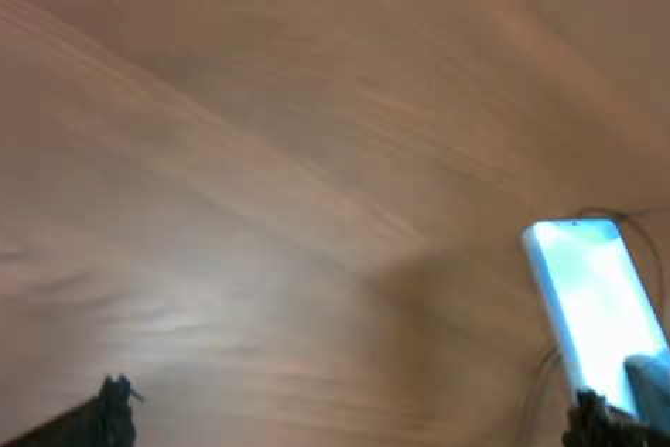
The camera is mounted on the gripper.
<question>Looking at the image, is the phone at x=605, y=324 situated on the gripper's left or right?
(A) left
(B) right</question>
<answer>B</answer>
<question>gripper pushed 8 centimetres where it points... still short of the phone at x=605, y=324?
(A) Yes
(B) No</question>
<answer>A</answer>
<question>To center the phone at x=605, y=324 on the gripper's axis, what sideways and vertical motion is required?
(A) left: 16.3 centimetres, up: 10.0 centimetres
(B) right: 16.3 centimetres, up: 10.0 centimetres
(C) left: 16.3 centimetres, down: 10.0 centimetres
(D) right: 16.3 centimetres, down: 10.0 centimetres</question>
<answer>D</answer>
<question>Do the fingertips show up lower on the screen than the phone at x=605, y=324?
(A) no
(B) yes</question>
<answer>B</answer>
